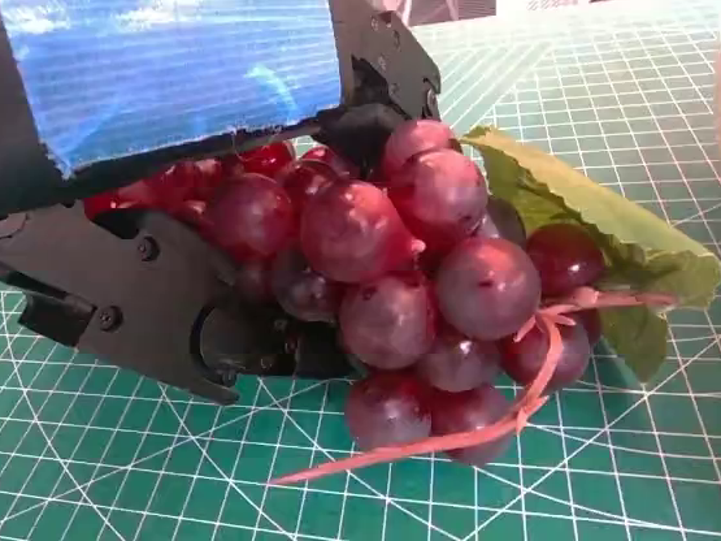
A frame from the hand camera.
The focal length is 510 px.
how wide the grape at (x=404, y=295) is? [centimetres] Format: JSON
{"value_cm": 1.8}
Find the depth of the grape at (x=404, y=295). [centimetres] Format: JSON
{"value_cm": 9.1}
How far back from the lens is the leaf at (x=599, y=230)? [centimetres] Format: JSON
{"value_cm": 10.0}
